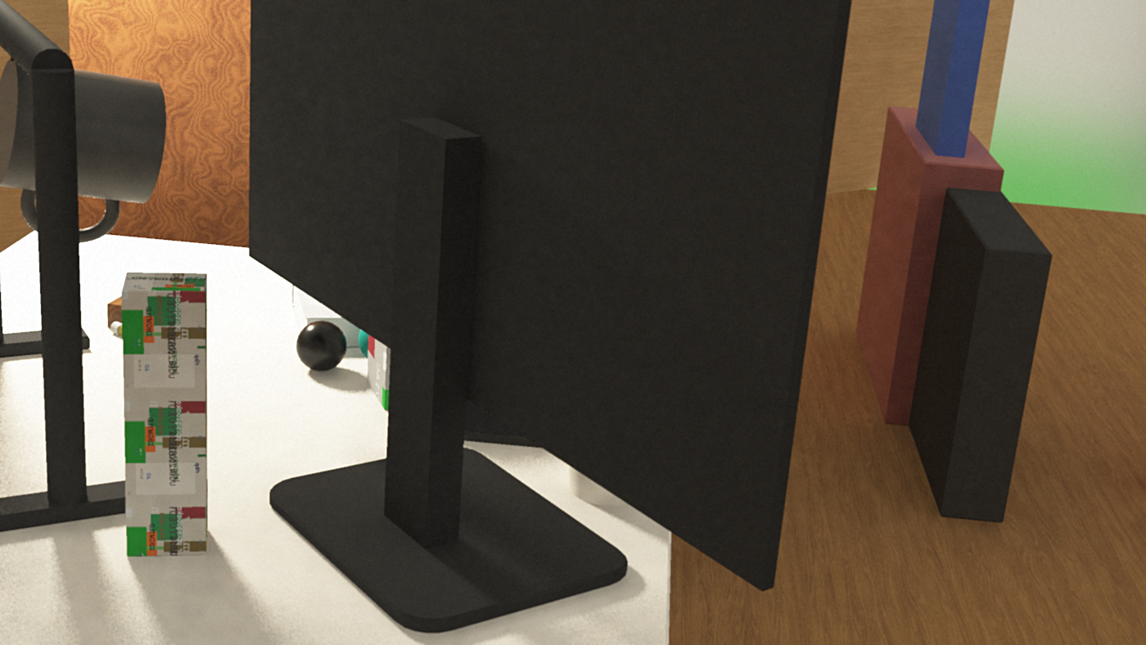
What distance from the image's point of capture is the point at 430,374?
0.958 metres

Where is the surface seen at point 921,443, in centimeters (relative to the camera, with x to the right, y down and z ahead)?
(75.7, 26.2, 334.7)

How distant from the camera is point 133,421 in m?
0.946

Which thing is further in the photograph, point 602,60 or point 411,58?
point 411,58

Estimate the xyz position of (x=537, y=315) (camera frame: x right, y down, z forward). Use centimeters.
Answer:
(-2.1, -0.4, 90.0)

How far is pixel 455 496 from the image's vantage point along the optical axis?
996 millimetres

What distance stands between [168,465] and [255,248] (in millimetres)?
295

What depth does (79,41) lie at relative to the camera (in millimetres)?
1697

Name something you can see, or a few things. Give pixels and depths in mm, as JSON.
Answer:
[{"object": "ball", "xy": [321, 345], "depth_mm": 1278}, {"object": "mug", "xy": [103, 136], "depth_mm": 1048}]

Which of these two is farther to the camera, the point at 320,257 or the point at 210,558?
the point at 320,257

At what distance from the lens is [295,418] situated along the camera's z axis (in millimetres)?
1204

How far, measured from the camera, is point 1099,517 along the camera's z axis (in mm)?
3133

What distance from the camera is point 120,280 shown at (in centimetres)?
148.9

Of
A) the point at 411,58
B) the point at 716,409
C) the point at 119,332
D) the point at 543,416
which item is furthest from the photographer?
the point at 119,332

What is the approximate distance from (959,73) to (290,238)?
2.459m

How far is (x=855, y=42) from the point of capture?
5.451m

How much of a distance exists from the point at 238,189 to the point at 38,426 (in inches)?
24.76

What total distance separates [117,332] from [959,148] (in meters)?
2.425
